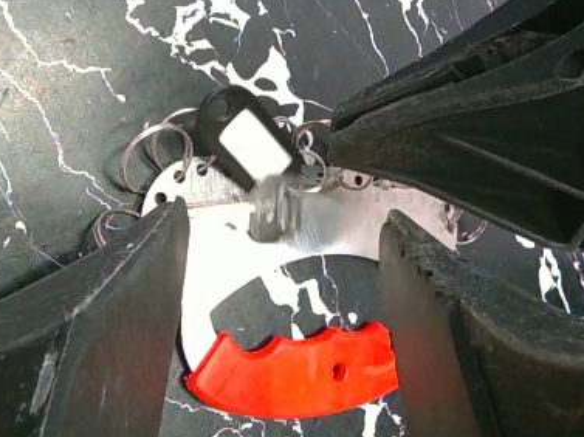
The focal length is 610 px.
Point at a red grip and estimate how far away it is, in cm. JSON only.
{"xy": [338, 371], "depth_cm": 22.1}
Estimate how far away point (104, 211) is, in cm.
17.7
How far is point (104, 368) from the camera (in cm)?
8.4
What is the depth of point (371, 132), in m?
0.184
